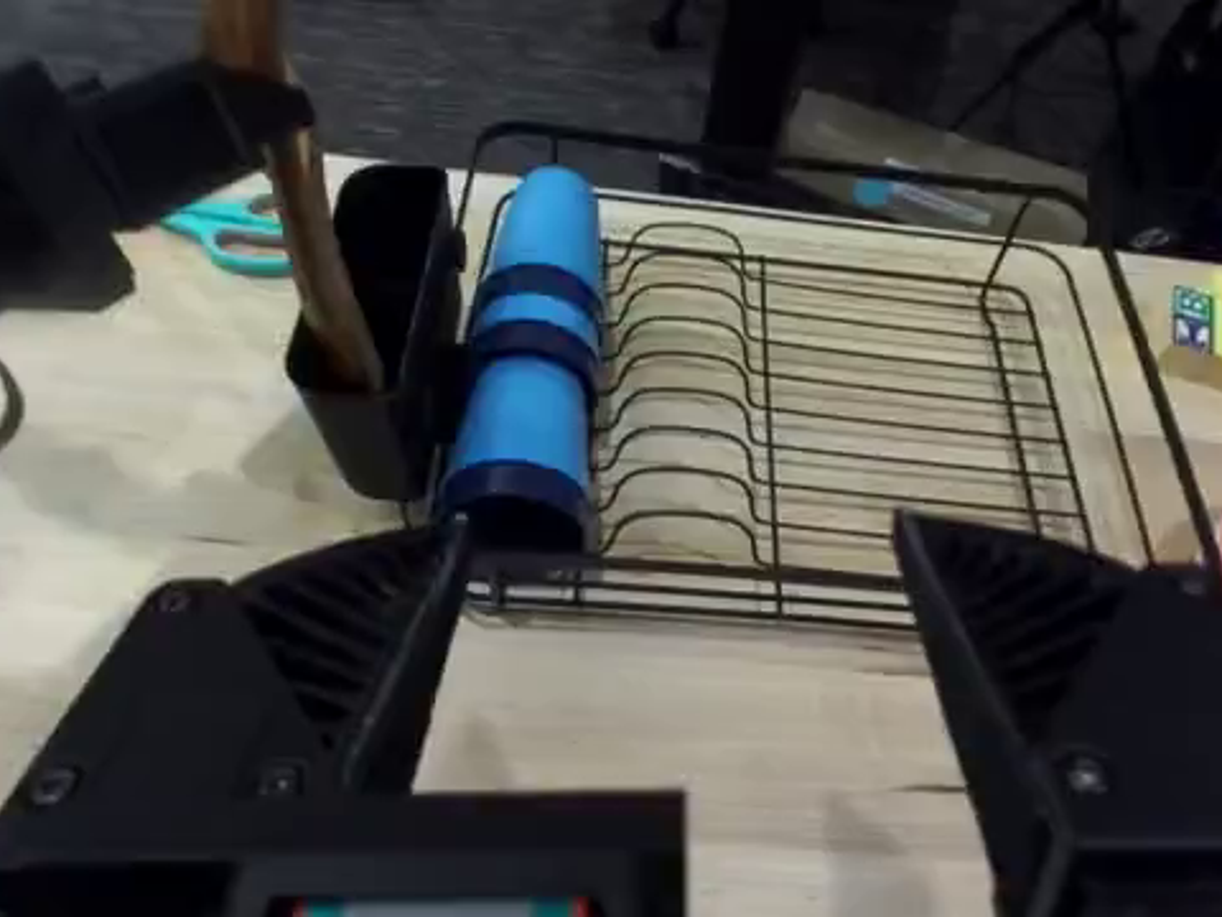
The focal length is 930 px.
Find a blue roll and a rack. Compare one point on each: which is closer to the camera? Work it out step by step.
Blue roll: pixel (520, 472), depth ~ 43.8 cm
Rack: pixel (843, 383), depth ~ 61.9 cm
Depths: 43.8 < 61.9
Closer to the camera: blue roll
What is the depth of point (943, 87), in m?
2.462
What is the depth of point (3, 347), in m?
0.552
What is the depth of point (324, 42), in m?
2.197
